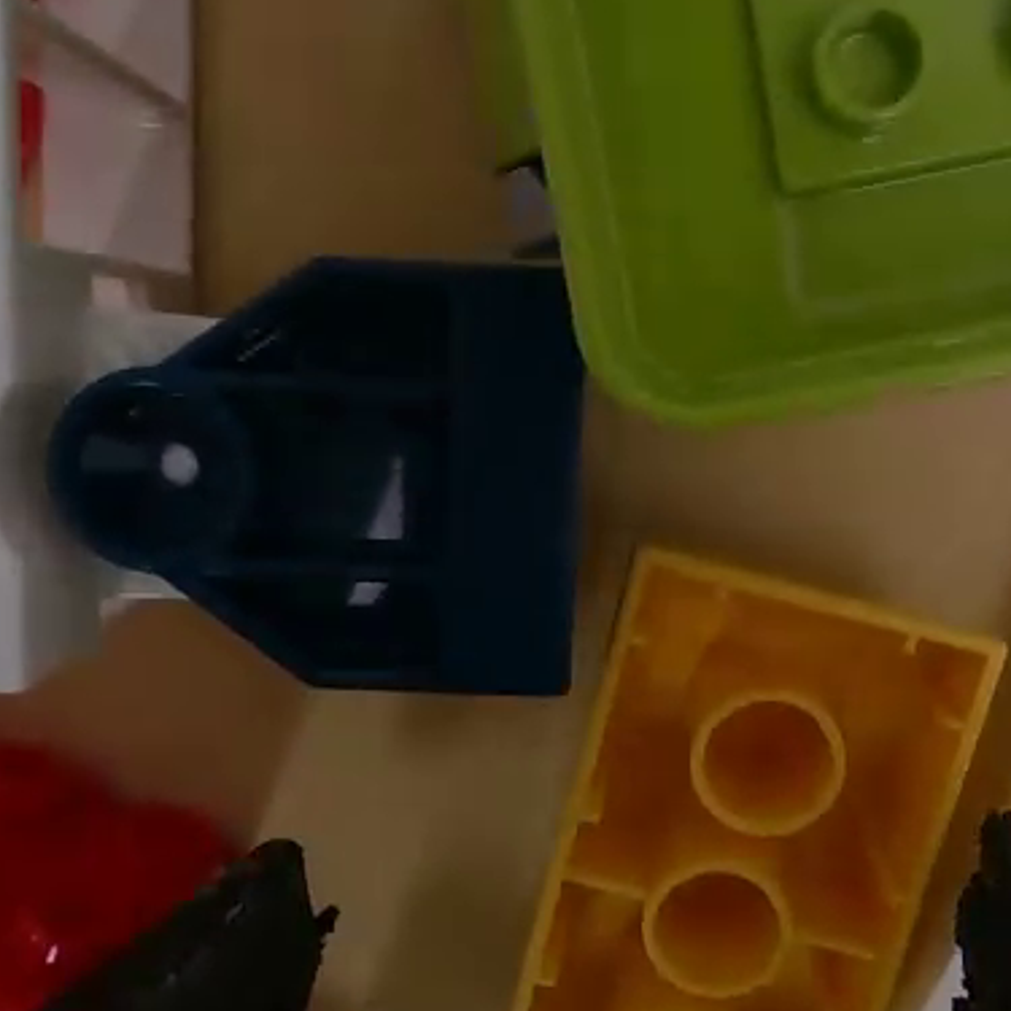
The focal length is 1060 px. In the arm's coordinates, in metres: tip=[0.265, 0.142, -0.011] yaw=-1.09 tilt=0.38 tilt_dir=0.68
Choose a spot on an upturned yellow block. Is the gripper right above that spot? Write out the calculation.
Upturned yellow block: pixel (718, 926)
Where the gripper would land: (632, 904)
Gap right in the picture ≈ 0.008 m
Gap up in the picture ≈ -0.003 m
Picture right, in the arm's axes = (cos(yaw), sin(yaw)) = (cos(-1.09), sin(-1.09)) = (0.462, -0.887)
Picture up, in the arm's axes = (-sin(yaw), cos(yaw)) = (0.887, 0.462)
Move = gap right × picture right + gap up × picture up = 0.008 × (0.462, -0.887) + (-0.003) × (0.887, 0.462) = (0.001, -0.008) m
Goal = tip + move = (0.265, 0.142) + (0.001, -0.008) = (0.266, 0.134) m
Distance to move = √(0.001² + (-0.008)²) = 0.008 m
Lined up (within 0.02 m)? 0.008 < 0.02, so yes
